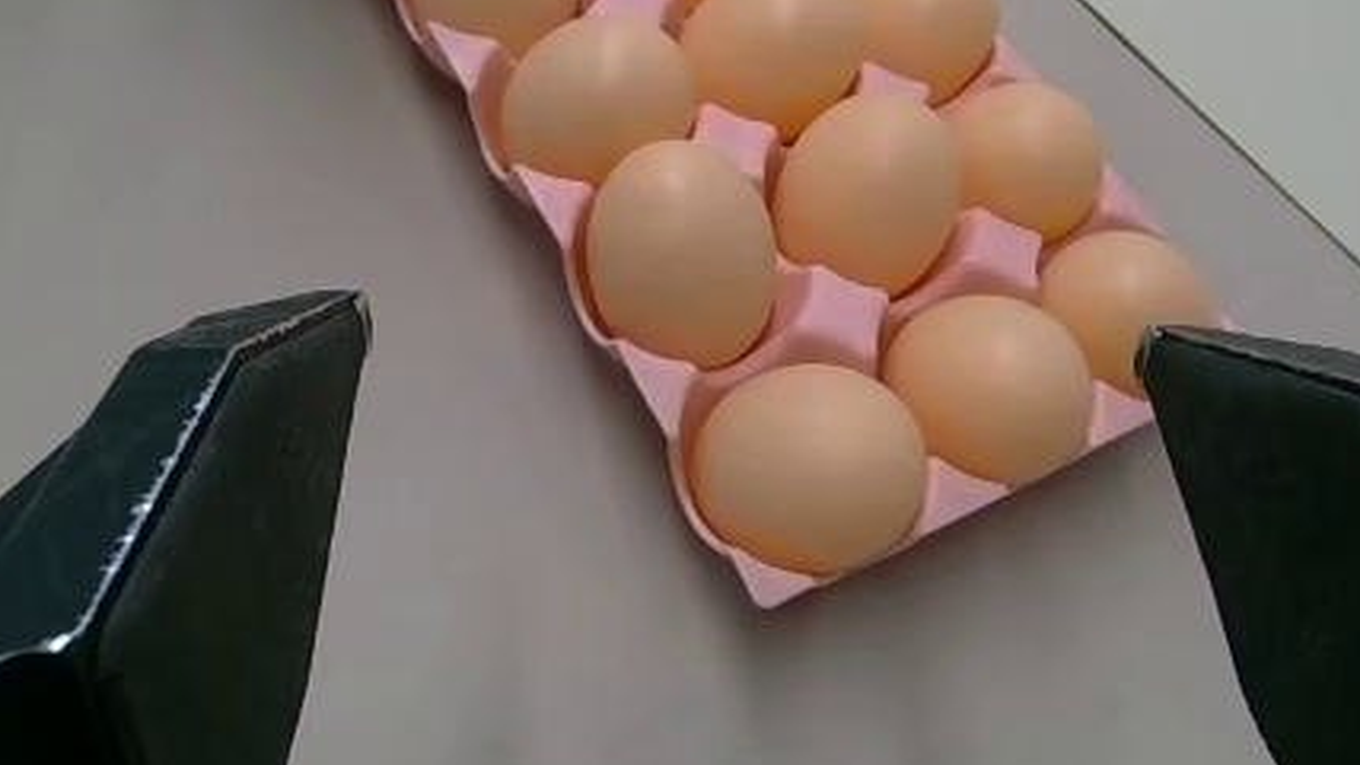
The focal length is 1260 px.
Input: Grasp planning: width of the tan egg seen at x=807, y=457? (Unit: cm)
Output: 4.3 centimeters wide.
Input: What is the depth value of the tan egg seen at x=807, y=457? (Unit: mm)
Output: About 226 millimeters.
